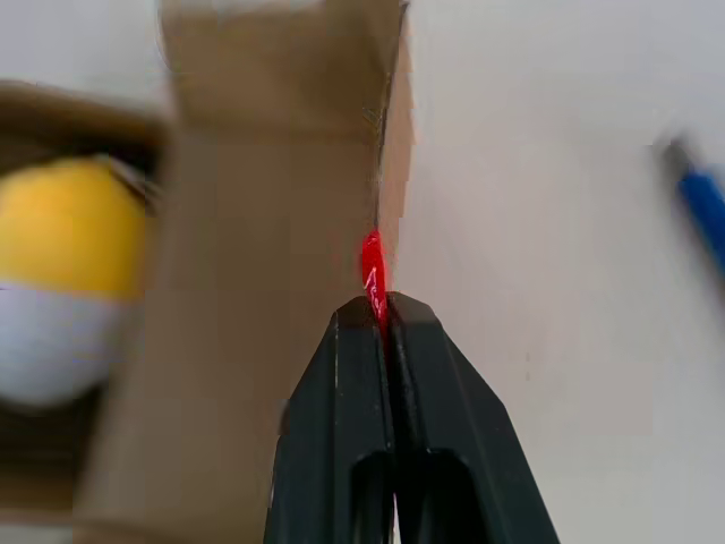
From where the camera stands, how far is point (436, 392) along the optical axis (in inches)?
2.43

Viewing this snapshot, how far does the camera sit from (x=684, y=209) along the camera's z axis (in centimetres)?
17.6

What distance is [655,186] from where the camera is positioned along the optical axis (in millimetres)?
180

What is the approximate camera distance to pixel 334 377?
0.064m

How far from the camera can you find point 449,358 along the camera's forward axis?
2.64 inches

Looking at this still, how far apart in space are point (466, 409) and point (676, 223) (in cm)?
16.6

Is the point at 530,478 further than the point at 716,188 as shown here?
No

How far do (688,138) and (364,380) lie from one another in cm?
19.2

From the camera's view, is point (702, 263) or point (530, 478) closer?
point (530, 478)

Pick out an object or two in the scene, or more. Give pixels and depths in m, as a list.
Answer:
- blue cutter (702, 209): 0.173 m
- red tape (373, 264): 0.089 m

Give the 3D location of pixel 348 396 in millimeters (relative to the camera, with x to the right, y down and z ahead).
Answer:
(-1, 17, 61)

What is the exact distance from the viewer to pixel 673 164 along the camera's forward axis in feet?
0.590

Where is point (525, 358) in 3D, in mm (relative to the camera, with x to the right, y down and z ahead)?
(66, 34, 172)

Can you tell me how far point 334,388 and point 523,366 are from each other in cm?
13.1

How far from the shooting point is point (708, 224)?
171 millimetres

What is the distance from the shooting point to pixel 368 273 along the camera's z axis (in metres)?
0.089
